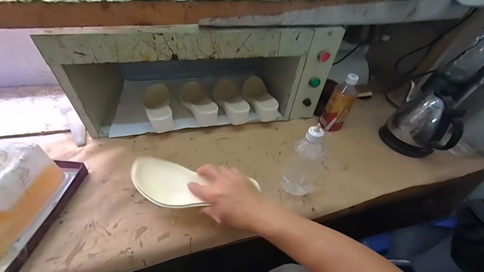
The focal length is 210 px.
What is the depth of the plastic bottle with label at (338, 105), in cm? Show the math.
Edge pixels: (354, 73), (326, 130)
Real size ≈ 18.9 cm
Apparent size = √((354 - 326)² + (130 - 73)²) = 64 px
Depth = focal length × real size / apparent size = 210 × 18.9 / 64 = 62.0 cm
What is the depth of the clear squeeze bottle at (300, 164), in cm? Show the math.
Edge pixels: (319, 123), (292, 194)
Real size ≈ 17.1 cm
Apparent size = √((319 - 292)² + (194 - 123)²) = 76 px
Depth = focal length × real size / apparent size = 210 × 17.1 / 76 = 47.3 cm
